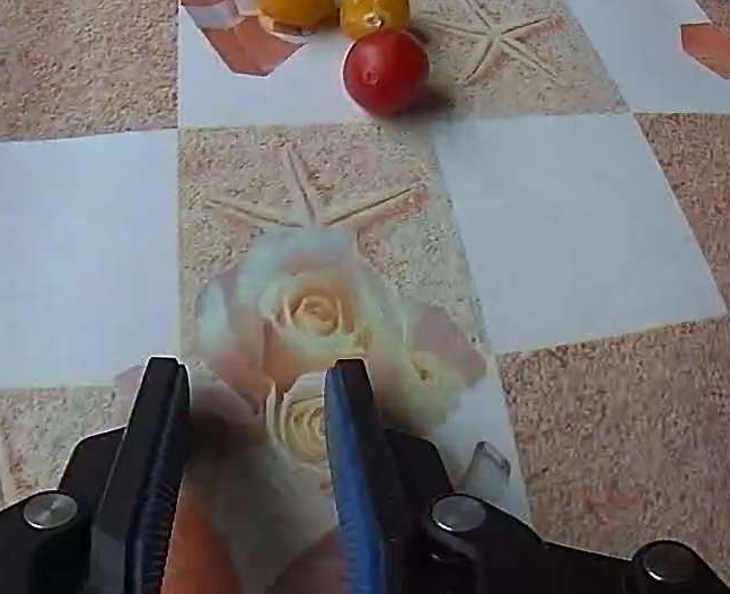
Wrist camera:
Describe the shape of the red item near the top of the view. It is round, almost like a ball.
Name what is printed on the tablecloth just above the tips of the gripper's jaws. Pale roses
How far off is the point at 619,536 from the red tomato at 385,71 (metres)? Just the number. 0.117
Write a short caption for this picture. A gripper reaches over a patterned tablecloth towards small red and yellow fruits.
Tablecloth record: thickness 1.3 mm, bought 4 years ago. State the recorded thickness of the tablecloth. 1.3 mm
